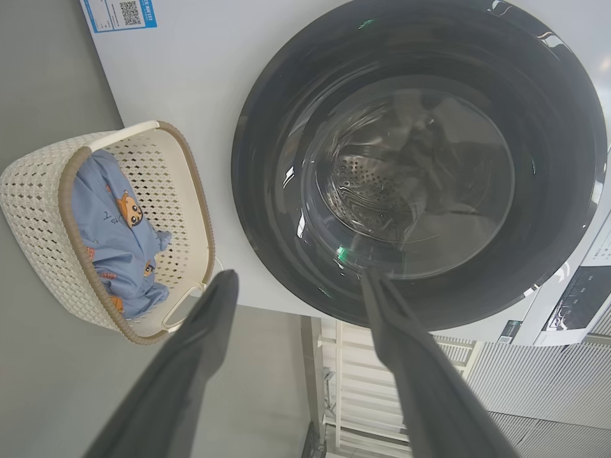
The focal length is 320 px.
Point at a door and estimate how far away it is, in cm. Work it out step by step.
Pixel: (557, 146)
Edge pixels: (231, 165), (604, 165)
Size in the image = 604 - 231 = 373 px
True size ≈ 45.4 cm
Distance = focal length * true size / size in the image = 320 * 45.4 / 373 = 38.9 cm
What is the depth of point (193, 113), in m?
0.439
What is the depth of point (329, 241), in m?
0.539
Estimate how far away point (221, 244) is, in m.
0.574
